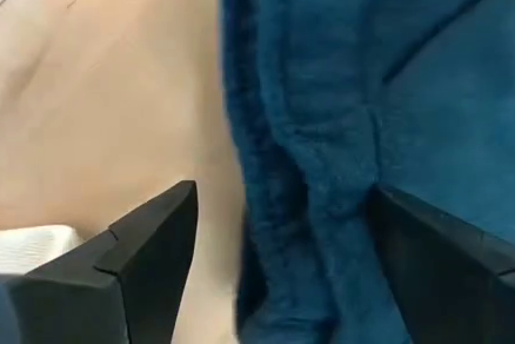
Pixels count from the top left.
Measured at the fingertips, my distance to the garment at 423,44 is 3.0 in.
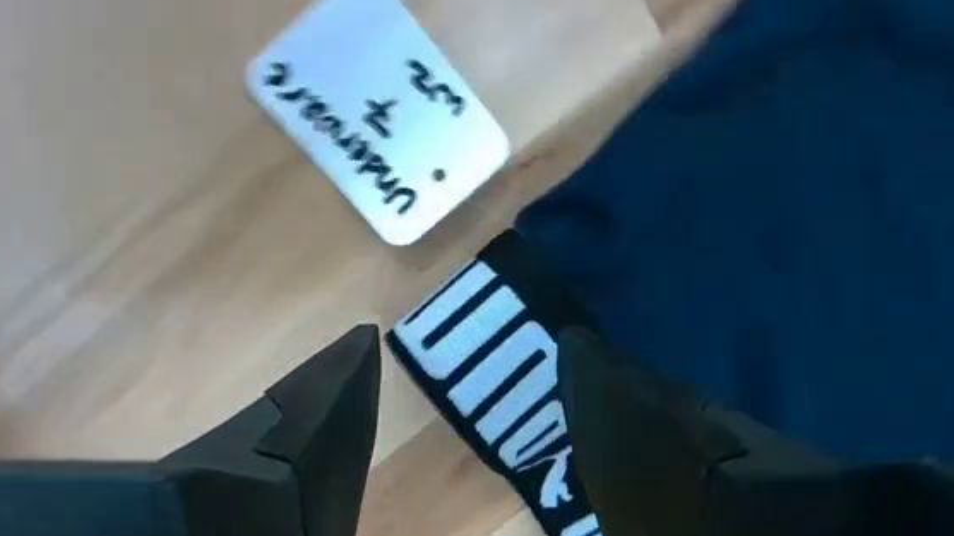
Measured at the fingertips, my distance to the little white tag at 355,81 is 2.4 in.
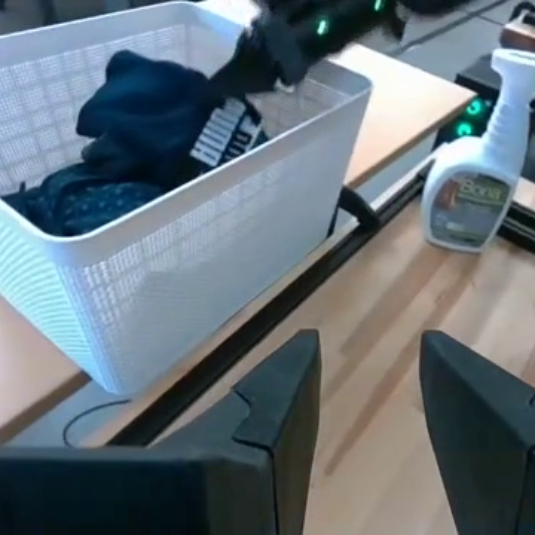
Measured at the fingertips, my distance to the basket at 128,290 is 11.3 in.
